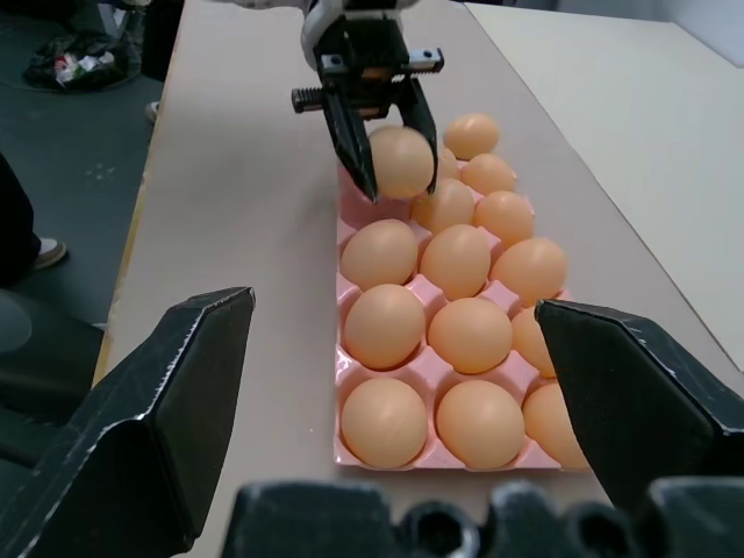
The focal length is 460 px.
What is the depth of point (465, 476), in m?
0.23
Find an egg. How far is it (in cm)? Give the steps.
Pixel: (479, 417)
Edge pixels: (449, 391), (514, 456)
Size in the image = sqrt((514 - 449)^2 + (456 - 391)^2) = 92 px
True size: about 3.9 cm
Distance = focal length * true size / size in the image = 460 * 3.9 / 92 = 19.5 cm
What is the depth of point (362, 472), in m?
0.22
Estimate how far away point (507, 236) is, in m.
0.30
